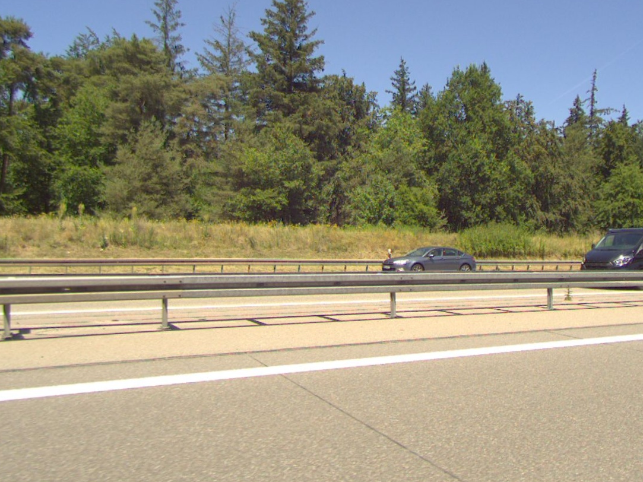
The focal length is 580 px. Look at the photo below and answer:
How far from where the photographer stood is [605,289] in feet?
52.7

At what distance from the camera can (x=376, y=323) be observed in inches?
356

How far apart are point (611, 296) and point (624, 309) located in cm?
288

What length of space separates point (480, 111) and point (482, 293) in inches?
1850

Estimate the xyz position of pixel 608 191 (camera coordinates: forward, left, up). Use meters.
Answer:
(67.88, -33.71, 5.56)

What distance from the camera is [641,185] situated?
216ft

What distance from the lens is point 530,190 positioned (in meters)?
57.7

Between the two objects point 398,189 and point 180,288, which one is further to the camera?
point 398,189

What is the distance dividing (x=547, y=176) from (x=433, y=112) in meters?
13.3

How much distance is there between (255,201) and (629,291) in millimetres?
31745

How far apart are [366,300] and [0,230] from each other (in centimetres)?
2098

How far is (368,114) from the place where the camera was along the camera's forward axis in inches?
2657

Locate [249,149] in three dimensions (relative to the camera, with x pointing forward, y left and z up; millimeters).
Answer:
(43059, 5321, 6515)

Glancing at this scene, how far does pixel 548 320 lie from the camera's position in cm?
989

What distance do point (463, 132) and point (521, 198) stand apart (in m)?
8.69

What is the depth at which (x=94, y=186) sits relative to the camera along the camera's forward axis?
44282 mm

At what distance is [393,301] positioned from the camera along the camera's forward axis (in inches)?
475

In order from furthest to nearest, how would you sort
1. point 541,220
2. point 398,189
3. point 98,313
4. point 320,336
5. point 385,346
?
point 541,220, point 398,189, point 98,313, point 320,336, point 385,346

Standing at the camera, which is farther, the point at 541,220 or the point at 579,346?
the point at 541,220

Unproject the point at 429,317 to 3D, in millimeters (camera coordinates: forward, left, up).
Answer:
(9754, -1807, -1218)

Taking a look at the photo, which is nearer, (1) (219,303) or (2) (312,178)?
(1) (219,303)

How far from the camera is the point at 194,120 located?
5598 cm

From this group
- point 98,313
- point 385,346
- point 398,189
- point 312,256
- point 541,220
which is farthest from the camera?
point 541,220
